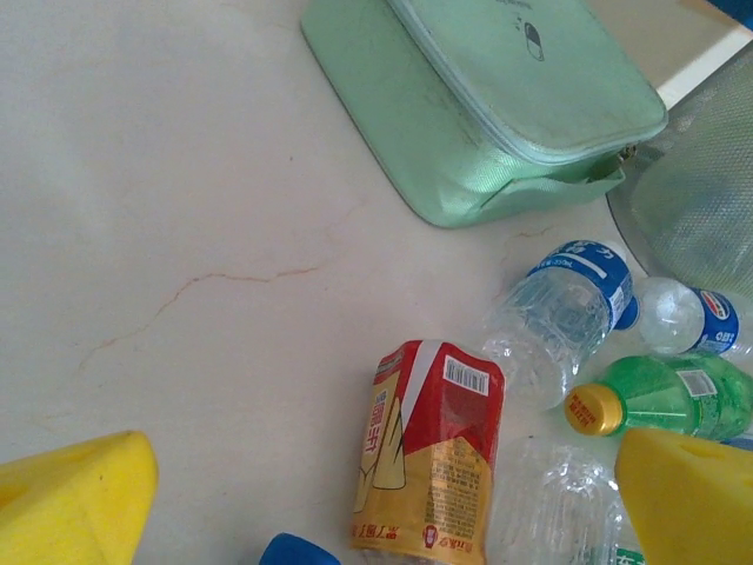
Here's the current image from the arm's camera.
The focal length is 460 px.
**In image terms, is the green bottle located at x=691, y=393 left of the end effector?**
No.

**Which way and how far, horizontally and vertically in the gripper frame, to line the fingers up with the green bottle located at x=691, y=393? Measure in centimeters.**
Right 18.9 centimeters and down 11.1 centimeters.

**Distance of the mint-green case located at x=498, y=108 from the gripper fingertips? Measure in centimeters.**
22.8 centimeters.

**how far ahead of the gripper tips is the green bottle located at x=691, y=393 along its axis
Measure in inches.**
6.1 inches.

